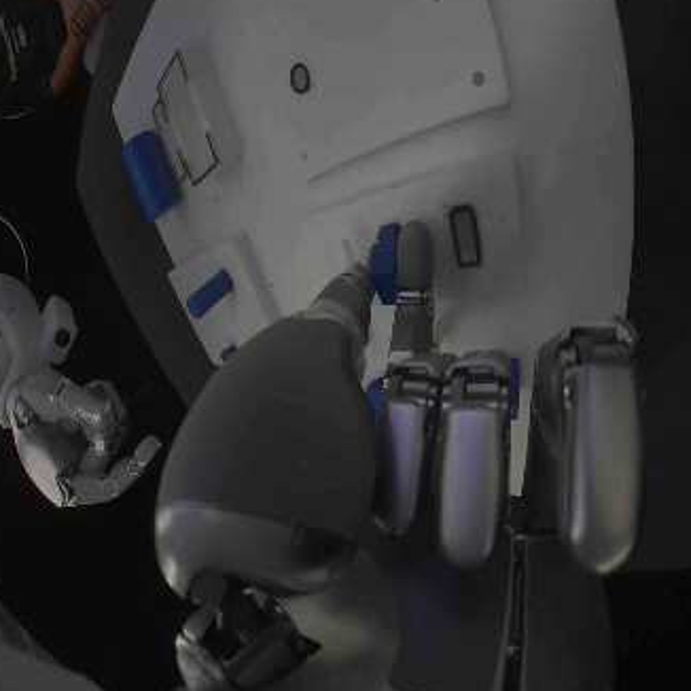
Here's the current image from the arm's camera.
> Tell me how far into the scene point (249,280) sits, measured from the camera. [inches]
7.7 in or so.
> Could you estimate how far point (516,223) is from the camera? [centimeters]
It's roughly 9.5 cm from the lens.
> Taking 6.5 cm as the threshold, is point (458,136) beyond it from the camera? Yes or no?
yes
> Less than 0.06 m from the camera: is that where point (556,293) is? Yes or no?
no
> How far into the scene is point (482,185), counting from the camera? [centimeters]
I'd say 9.5 cm.
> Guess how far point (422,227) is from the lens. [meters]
Looks like 0.114 m.
